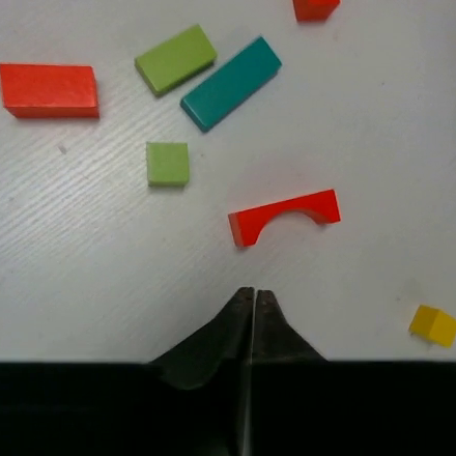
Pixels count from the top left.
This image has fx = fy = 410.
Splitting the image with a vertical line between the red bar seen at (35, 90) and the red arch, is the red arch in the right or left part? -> right
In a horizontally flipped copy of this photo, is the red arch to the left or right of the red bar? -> left
